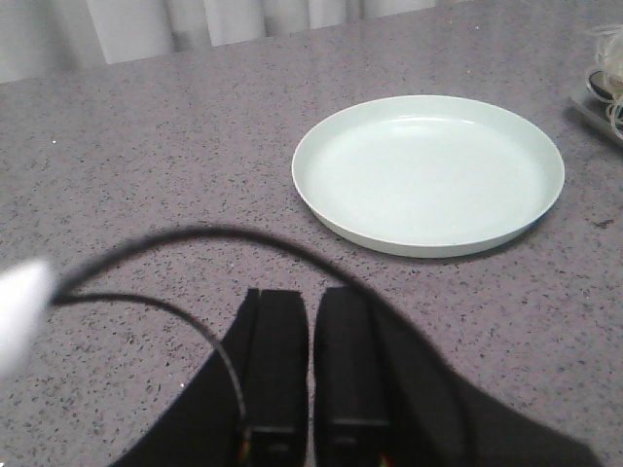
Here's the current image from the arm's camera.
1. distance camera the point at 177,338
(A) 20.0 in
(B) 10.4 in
(B)
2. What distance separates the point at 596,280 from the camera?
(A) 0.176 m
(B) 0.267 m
(B)
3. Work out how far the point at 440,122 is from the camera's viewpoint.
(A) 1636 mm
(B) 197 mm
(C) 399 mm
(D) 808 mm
(C)
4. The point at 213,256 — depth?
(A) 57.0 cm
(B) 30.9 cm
(B)
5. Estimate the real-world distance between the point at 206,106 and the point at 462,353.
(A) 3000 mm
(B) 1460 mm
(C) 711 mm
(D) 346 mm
(D)
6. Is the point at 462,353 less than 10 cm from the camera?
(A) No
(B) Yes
(A)
